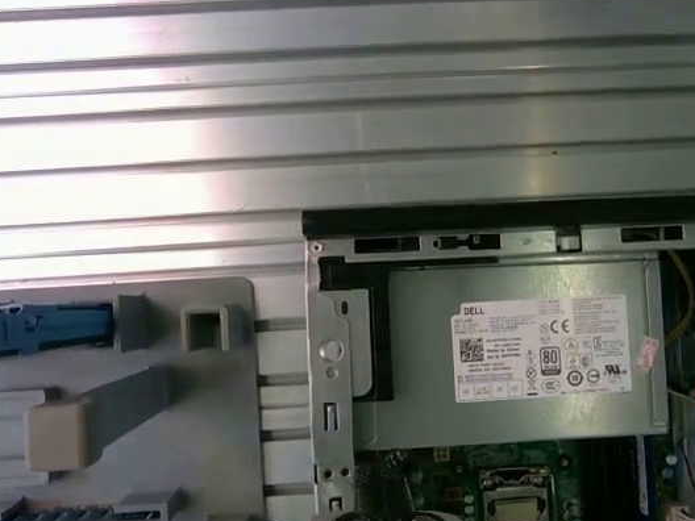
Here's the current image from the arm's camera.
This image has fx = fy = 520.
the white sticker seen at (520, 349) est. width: 0.04 m
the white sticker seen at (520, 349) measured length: 0.08 m
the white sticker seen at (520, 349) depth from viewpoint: 0.22 m
